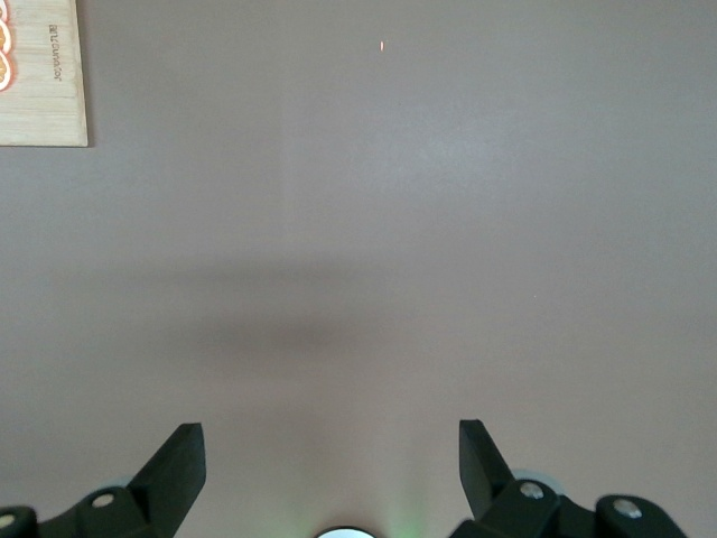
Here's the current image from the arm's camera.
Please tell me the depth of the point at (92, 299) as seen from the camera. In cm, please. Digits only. 64.8
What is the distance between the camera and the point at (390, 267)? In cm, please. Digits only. 63.2
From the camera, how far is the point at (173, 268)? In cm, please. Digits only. 63.9
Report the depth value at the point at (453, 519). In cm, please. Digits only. 69.8
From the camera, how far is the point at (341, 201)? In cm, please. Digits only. 61.8
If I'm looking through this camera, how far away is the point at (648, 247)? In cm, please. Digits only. 62.0
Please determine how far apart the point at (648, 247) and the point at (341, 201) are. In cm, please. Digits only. 44.7
